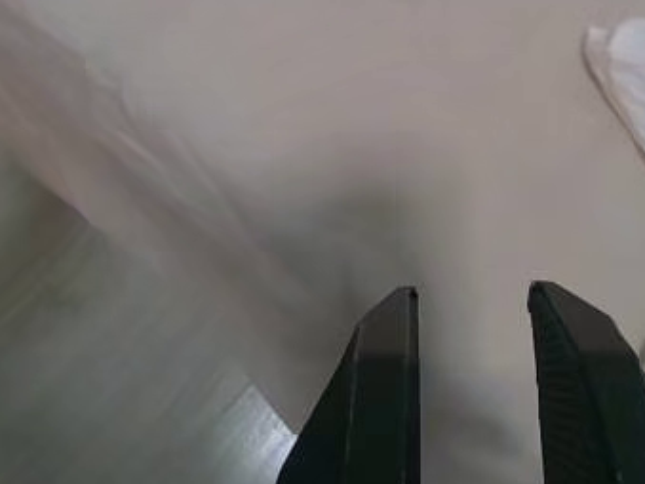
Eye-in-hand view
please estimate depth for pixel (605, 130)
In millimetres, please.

Around 322 mm.

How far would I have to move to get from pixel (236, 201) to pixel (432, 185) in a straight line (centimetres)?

Around 8.3 cm.

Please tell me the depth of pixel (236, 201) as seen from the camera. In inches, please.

Around 13.0 in.

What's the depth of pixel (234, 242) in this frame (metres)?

Around 0.330 m.

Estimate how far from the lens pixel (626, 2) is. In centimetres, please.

Around 33.9 cm.

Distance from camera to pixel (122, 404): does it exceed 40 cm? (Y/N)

Y.

